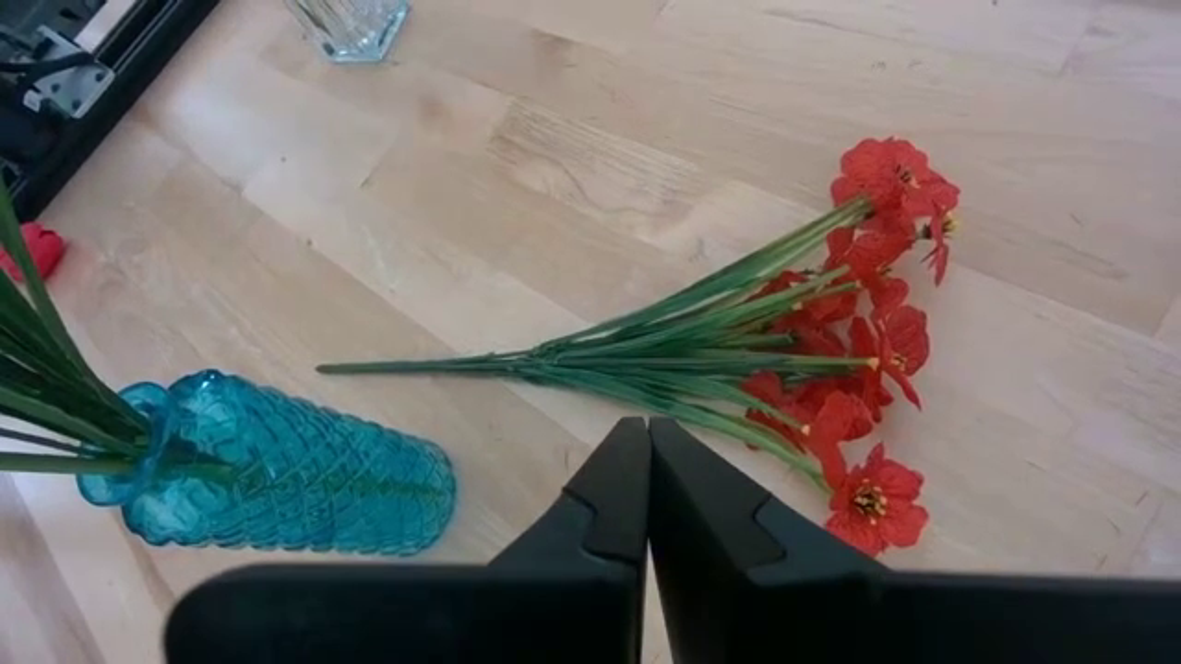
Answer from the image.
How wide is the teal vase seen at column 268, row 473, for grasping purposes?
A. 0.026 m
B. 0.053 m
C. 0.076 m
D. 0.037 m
B.
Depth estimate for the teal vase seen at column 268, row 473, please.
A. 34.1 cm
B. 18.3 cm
B.
